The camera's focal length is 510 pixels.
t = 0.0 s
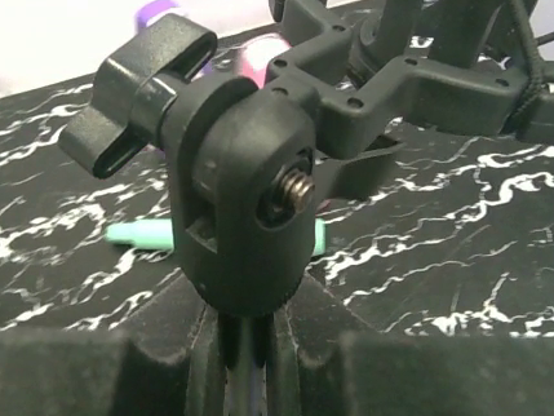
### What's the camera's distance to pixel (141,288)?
20.9 inches

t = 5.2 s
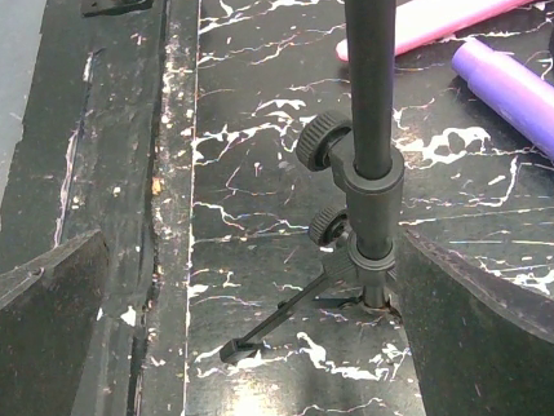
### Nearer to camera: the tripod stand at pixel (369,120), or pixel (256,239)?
the tripod stand at pixel (369,120)

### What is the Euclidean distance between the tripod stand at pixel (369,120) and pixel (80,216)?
11.3 inches

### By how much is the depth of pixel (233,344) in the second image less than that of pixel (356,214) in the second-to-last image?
10.3 inches

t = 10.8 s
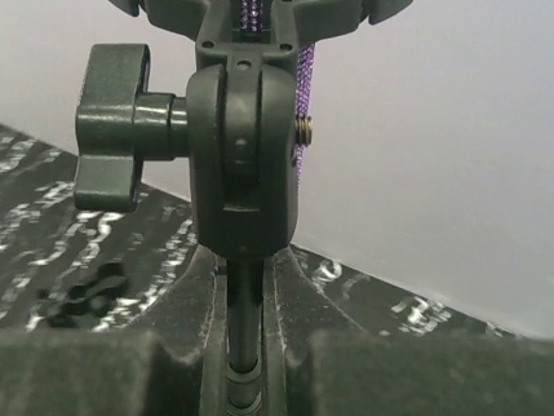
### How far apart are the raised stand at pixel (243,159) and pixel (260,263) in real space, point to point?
1.2 inches

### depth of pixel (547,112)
17.1 inches

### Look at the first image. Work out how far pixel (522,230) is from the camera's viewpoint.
21.5 inches

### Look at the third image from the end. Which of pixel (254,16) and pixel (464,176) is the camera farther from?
pixel (254,16)

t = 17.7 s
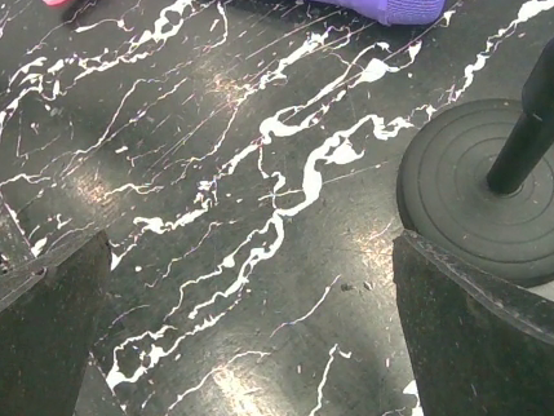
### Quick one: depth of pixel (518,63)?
12.5 inches

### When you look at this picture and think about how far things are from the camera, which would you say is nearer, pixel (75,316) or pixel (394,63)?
pixel (75,316)

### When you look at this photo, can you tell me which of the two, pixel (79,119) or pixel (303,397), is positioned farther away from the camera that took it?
pixel (79,119)

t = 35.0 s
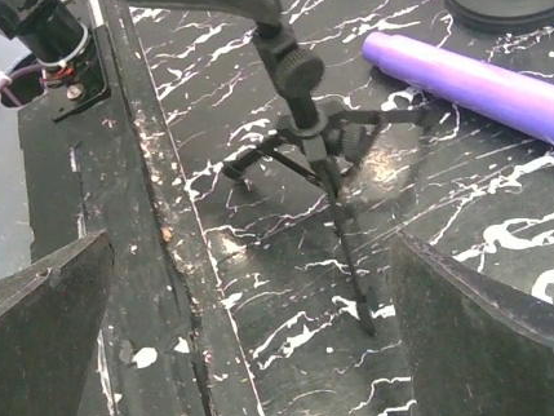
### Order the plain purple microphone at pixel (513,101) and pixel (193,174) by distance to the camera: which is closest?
the plain purple microphone at pixel (513,101)

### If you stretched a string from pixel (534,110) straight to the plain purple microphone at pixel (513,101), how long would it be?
0.6 inches

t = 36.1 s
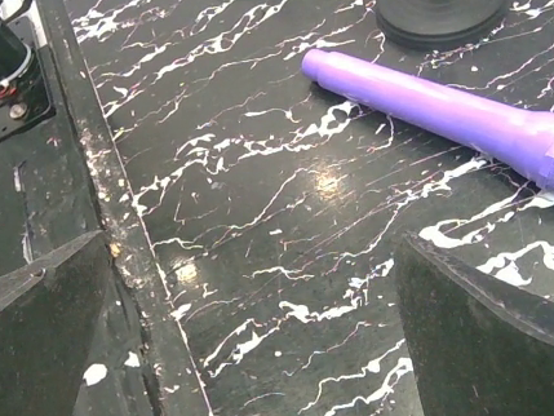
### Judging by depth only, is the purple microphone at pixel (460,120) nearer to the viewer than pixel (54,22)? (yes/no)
yes

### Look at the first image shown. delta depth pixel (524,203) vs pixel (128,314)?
18.8 inches

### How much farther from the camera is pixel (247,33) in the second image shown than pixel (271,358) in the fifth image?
3.3 inches

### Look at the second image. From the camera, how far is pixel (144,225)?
14.1 inches

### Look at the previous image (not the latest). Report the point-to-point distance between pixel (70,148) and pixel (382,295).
13.3 inches

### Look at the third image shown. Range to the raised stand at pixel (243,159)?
3.6 inches

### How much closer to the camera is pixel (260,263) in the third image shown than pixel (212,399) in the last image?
8.3 inches

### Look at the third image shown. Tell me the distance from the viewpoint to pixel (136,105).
3.9 inches

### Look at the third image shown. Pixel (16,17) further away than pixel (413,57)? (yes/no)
yes

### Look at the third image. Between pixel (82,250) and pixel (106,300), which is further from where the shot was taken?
pixel (82,250)

